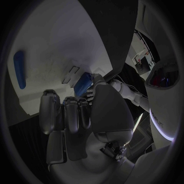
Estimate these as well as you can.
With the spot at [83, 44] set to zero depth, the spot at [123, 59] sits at 184 mm.
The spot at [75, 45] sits 68 mm from the camera.
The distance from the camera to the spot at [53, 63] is 71 mm.
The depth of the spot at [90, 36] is 66 mm.
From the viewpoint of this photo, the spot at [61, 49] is 61 mm away.
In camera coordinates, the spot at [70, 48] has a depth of 70 mm.
